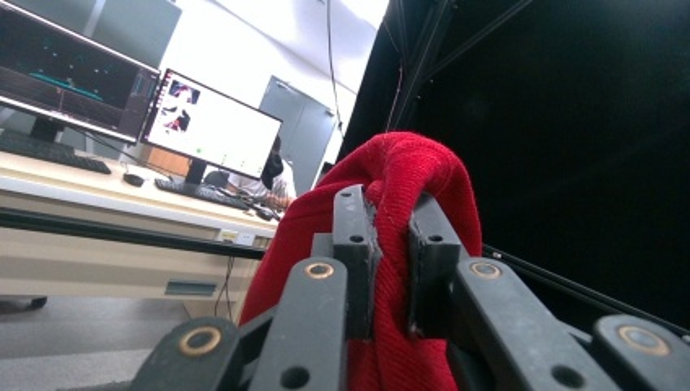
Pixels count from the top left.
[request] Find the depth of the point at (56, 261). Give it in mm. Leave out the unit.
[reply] 1188
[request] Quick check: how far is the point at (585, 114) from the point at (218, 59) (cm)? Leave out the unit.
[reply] 422.6
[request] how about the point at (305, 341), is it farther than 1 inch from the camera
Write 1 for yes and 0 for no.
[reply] 1
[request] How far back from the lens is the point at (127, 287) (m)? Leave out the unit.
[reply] 1.361
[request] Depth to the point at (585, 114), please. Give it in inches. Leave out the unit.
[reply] 41.0
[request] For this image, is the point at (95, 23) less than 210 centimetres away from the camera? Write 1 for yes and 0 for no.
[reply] 0
